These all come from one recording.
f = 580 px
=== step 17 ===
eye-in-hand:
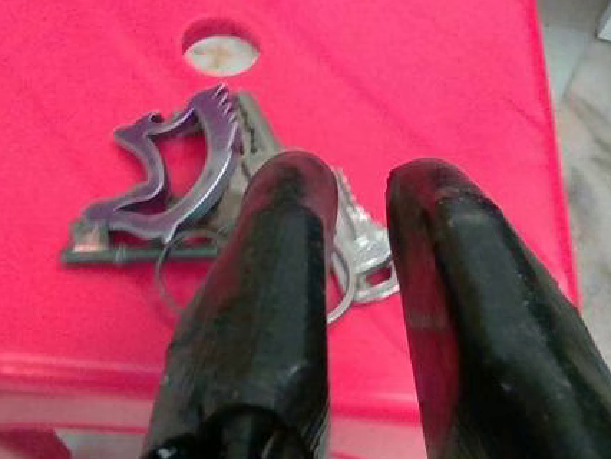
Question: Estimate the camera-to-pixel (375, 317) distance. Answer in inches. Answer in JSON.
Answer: {"answer_in": 7.0}

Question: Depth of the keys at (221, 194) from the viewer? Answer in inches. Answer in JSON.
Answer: {"answer_in": 7.5}

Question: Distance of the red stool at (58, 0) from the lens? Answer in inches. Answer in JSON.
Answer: {"answer_in": 9.6}

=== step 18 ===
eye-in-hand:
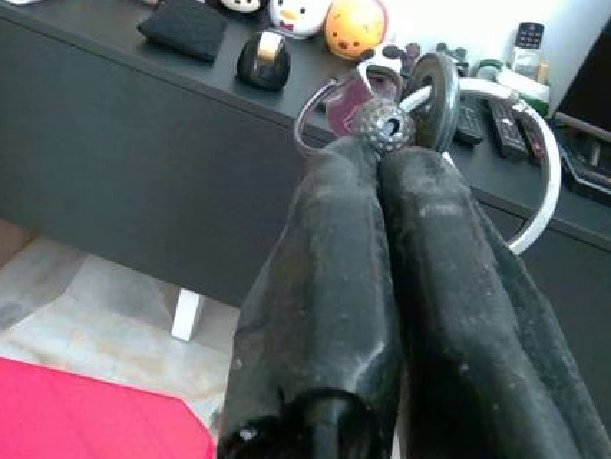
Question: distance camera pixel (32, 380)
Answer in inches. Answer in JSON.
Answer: {"answer_in": 19.1}

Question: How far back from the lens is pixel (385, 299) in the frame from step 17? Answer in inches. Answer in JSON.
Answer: {"answer_in": 7.1}

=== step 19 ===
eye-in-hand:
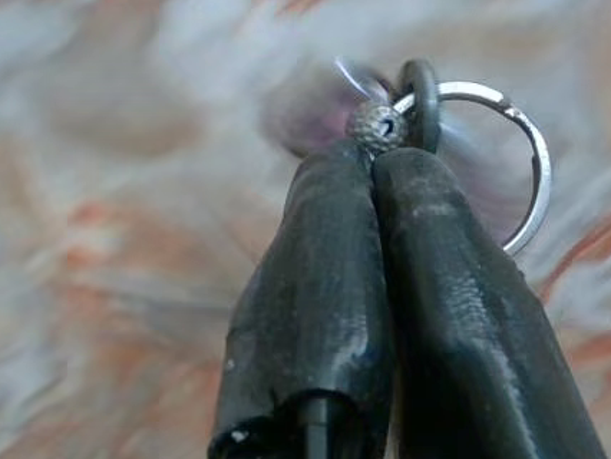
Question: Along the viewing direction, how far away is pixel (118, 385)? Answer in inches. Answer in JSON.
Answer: {"answer_in": 11.9}

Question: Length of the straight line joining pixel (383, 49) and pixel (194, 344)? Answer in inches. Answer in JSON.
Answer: {"answer_in": 6.7}

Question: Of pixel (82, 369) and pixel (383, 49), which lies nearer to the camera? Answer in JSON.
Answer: {"answer": "pixel (383, 49)"}

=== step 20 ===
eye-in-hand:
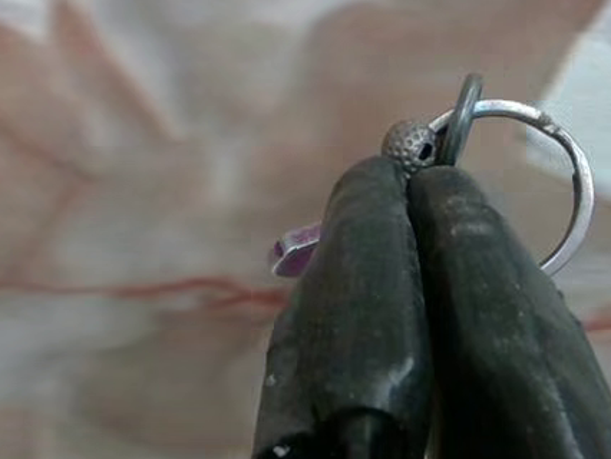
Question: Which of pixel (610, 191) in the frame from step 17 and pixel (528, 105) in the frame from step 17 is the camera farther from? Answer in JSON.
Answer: {"answer": "pixel (610, 191) in the frame from step 17"}

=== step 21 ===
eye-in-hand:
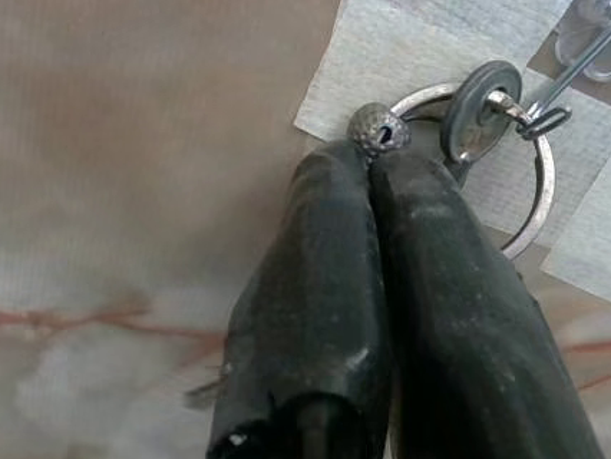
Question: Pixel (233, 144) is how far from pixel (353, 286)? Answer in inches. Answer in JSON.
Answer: {"answer_in": 1.9}

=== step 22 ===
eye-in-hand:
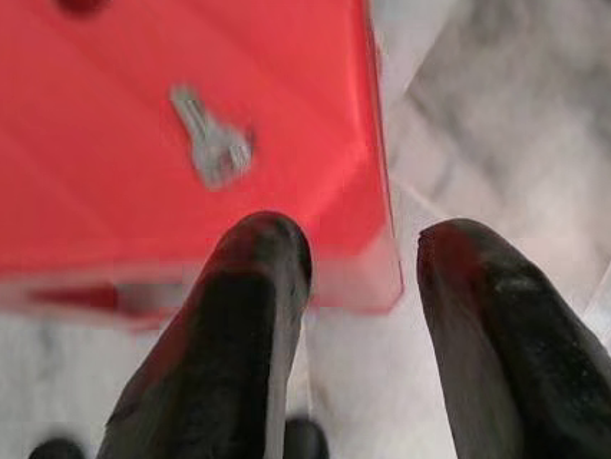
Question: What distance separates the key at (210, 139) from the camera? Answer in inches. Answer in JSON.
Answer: {"answer_in": 10.3}

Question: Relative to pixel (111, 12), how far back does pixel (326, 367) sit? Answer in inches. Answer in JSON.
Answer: {"answer_in": 15.7}

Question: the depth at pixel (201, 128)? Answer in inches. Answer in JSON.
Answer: {"answer_in": 10.3}

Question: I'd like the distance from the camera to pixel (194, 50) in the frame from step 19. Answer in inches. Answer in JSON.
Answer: {"answer_in": 8.6}

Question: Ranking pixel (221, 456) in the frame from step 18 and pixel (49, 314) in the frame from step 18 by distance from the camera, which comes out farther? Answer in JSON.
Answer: {"answer": "pixel (49, 314) in the frame from step 18"}

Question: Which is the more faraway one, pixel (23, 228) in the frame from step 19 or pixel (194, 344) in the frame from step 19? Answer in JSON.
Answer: {"answer": "pixel (194, 344) in the frame from step 19"}

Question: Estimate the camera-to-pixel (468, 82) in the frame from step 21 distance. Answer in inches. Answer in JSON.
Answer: {"answer_in": 4.0}

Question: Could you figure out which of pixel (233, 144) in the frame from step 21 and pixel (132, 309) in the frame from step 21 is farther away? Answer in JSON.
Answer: {"answer": "pixel (132, 309) in the frame from step 21"}

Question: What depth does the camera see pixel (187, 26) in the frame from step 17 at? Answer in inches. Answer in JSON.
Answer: {"answer_in": 9.4}

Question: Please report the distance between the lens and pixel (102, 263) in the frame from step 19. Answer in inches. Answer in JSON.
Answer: {"answer_in": 10.3}

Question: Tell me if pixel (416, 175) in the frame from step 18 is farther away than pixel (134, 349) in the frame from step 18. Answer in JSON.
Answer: {"answer": false}

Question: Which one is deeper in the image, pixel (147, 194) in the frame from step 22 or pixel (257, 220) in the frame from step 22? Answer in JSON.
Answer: {"answer": "pixel (147, 194) in the frame from step 22"}

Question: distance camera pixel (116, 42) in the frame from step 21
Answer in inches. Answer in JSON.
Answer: {"answer_in": 3.8}

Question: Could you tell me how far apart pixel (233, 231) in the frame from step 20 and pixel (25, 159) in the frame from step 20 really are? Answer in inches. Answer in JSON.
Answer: {"answer_in": 2.0}

